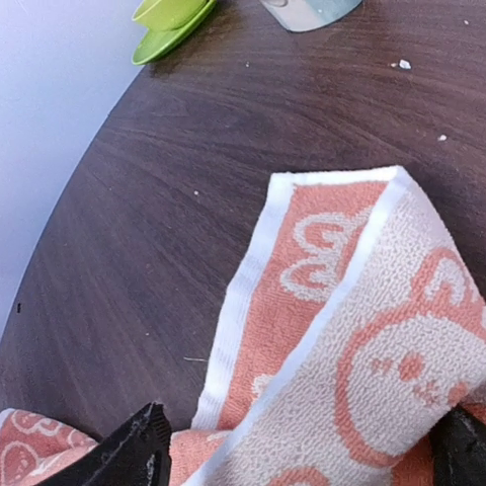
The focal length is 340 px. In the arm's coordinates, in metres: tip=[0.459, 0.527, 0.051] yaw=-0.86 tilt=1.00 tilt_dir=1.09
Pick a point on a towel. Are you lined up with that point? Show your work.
Towel: pixel (357, 331)
Going straight down, the gripper lands at: (300, 424)
Gap right in the image: about 0.023 m
Gap up in the image: about 0.024 m
Image right, in the arm's axes = (cos(yaw), sin(yaw)) = (cos(-0.86), sin(-0.86)) = (0.652, -0.758)
Image up, in the arm's axes = (-sin(yaw), cos(yaw)) = (0.758, 0.652)
Move = gap right * image right + gap up * image up = 0.023 * (0.652, -0.758) + 0.024 * (0.758, 0.652) = (0.033, -0.002) m
New position = tip + move = (0.459, 0.527) + (0.033, -0.002) = (0.492, 0.525) m
Distance to move = sqrt(0.033^2 + (-0.002)^2) = 0.033 m
Lined up (within 0.02 m)? 0.033 >= 0.02, so no
